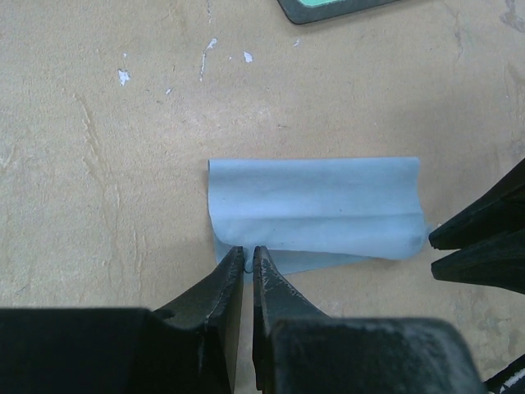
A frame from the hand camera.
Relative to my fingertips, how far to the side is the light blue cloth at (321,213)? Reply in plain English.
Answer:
40 millimeters right to line up with the light blue cloth.
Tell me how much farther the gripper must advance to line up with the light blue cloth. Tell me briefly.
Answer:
Looks like 35 millimeters.
